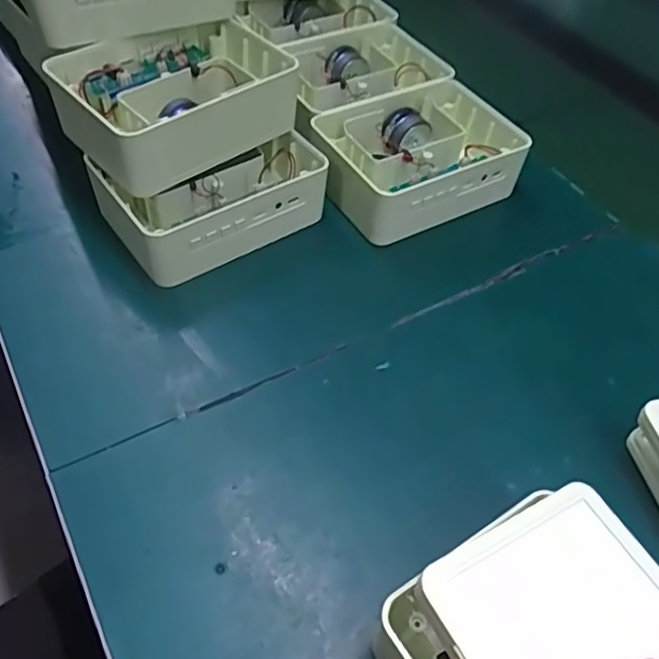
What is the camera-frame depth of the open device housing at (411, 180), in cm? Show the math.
Edges: (327, 196), (524, 131)
Physical size parallel to the image plane ≈ 16.2 cm
Apparent size = √((524 − 327)² + (196 − 131)²) = 207 px
Focal length ≈ 630 px
Depth = focal length × physical size ÷ apparent size = 630 × 16.2 ÷ 207 = 49.3 cm
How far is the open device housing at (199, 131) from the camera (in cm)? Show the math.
Edges: (64, 133), (297, 62)
Physical size parallel to the image plane ≈ 16.8 cm
Apparent size = √((297 − 64)² + (133 − 62)²) = 244 px
Depth = focal length × physical size ÷ apparent size = 630 × 16.8 ÷ 244 = 43.4 cm
